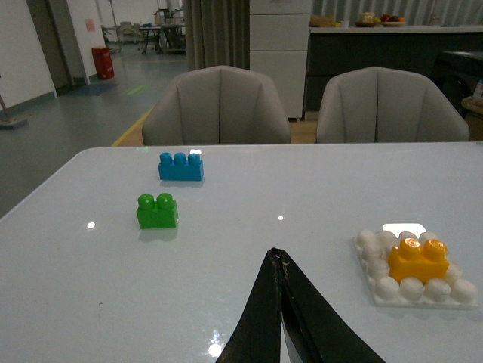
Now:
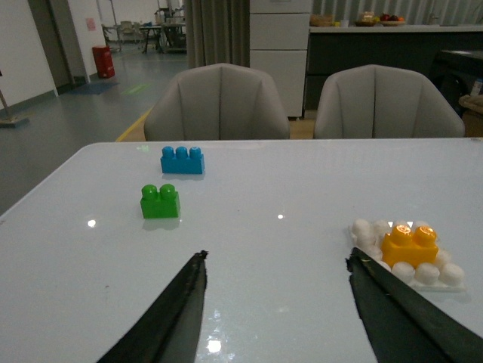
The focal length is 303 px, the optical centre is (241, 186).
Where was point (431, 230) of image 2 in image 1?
[441, 244]
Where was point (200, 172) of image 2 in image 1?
[199, 179]
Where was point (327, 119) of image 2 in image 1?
[328, 122]
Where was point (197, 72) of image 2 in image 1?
[196, 74]
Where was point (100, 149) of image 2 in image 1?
[97, 154]
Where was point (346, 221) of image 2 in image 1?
[350, 231]
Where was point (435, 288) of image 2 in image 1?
[447, 305]
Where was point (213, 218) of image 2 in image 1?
[212, 229]
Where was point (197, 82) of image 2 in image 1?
[196, 85]
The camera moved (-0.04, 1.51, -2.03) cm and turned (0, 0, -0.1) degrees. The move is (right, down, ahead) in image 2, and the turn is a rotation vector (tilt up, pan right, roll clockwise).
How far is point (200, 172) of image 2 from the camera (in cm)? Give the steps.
Match in image 1: (199, 179)
Lens distortion: small
With the camera's turn undone = (199, 179) rotated by (0, 0, 0.1) degrees = (199, 179)
Parallax in y = 179 − 172 = 7 px, too small to triangulate
Depth by eye ≈ 70.1 cm
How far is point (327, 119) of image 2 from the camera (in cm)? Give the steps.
Match in image 1: (328, 122)
Lens distortion: small
With the camera's turn undone = (328, 122) rotated by (0, 0, 0.1) degrees = (328, 122)
Parallax in y = 122 − 119 = 3 px, too small to triangulate
Depth by eye ≈ 96.8 cm
